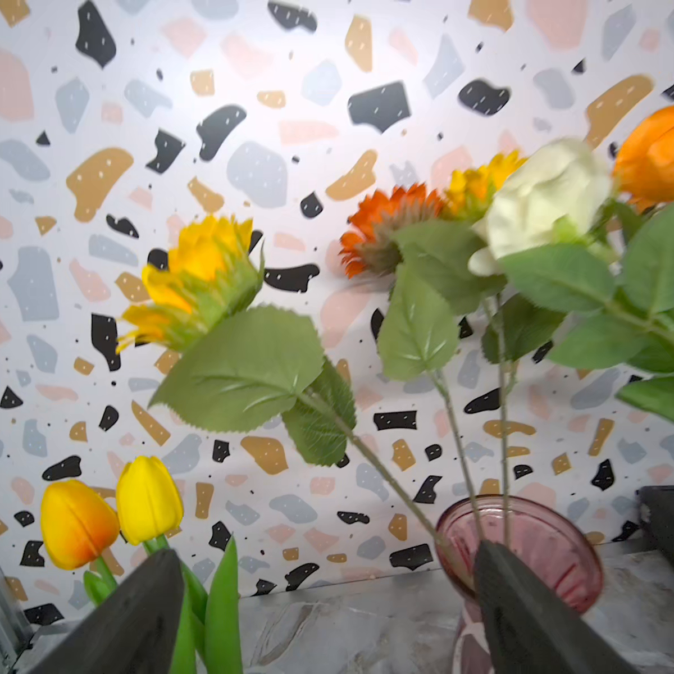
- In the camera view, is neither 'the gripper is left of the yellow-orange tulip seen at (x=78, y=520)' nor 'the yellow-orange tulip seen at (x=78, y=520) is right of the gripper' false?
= no
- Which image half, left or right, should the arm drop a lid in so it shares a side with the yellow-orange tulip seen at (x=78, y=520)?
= left
